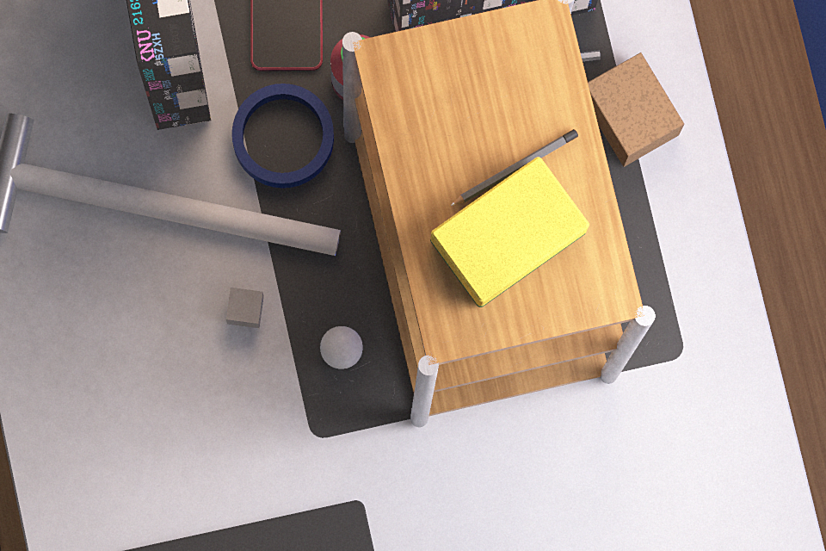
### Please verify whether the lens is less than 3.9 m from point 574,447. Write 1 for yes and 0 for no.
1

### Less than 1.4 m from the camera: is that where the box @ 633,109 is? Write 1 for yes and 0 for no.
0

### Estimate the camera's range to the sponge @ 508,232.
2.58 m

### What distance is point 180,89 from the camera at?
2.85 m

